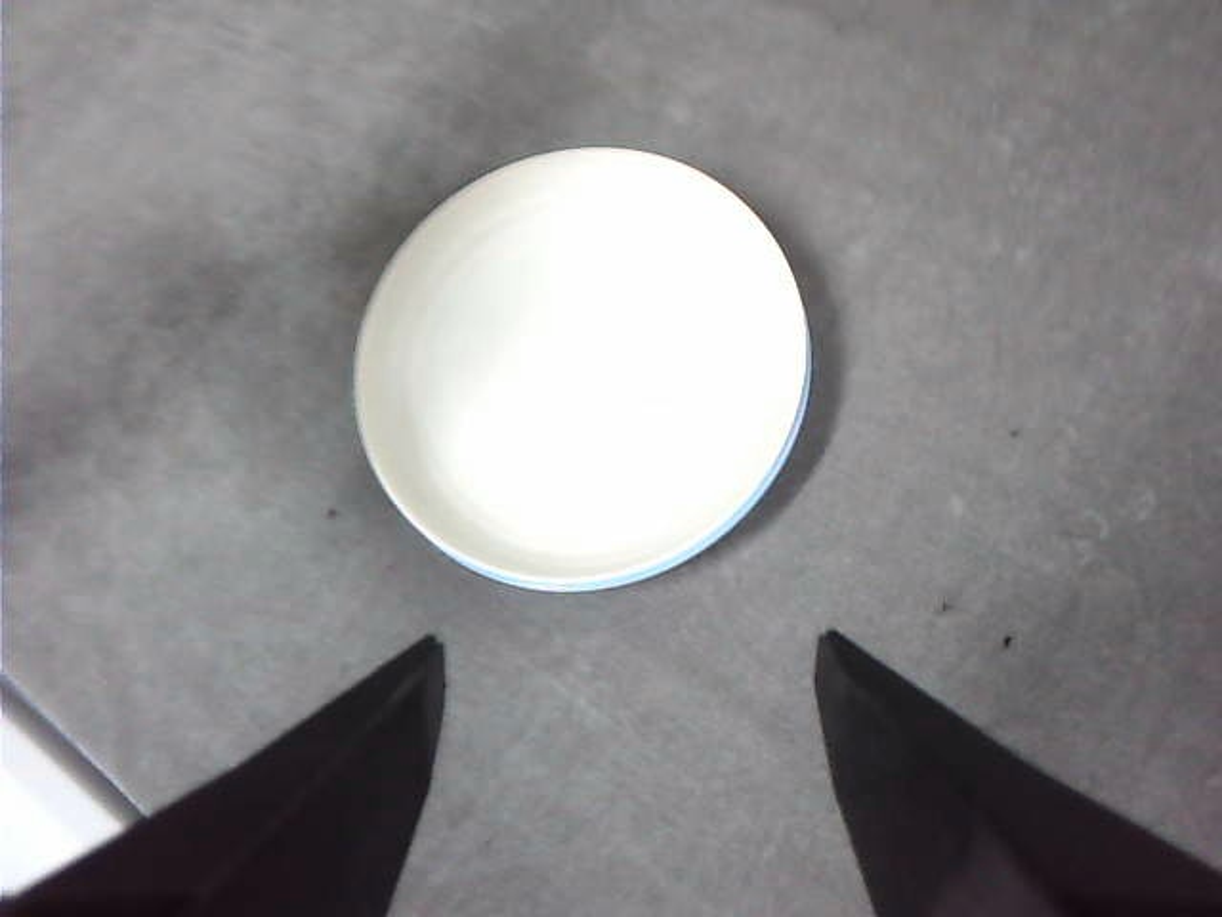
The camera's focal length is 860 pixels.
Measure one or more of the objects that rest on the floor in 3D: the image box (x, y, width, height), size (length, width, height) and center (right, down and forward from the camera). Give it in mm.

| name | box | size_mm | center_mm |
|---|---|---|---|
| white plate | [355, 149, 455, 441] | [208, 200, 33] | [-15, -43, 394] |

